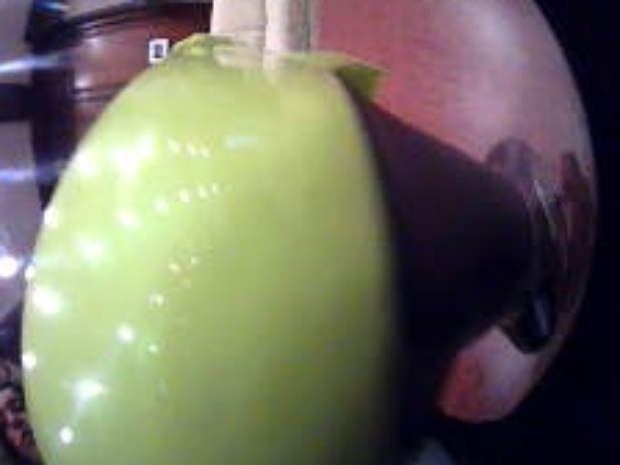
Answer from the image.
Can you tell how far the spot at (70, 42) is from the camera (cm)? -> around 97.7 cm
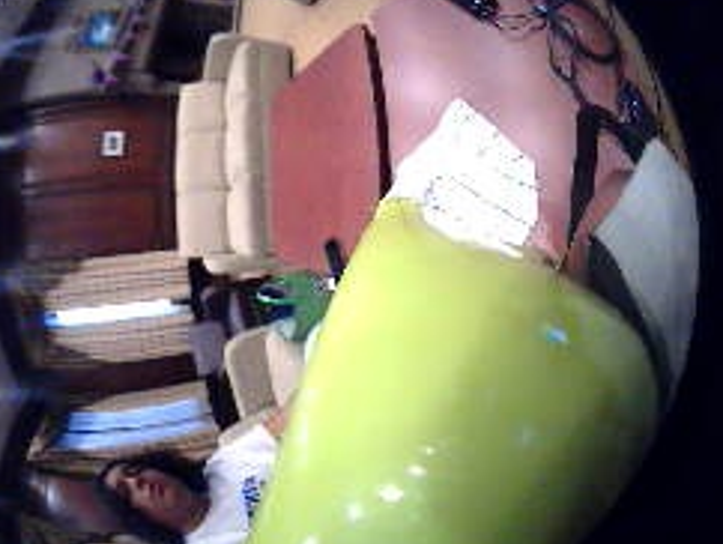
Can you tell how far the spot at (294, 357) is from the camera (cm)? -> around 101.3 cm
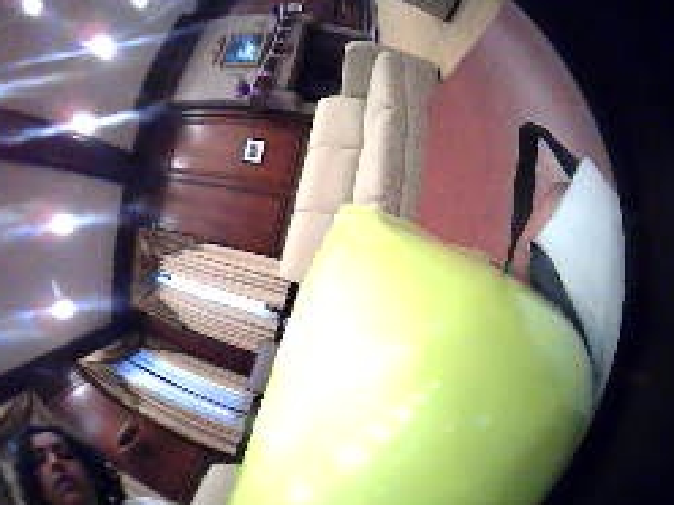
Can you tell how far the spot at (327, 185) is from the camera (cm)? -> around 155.8 cm
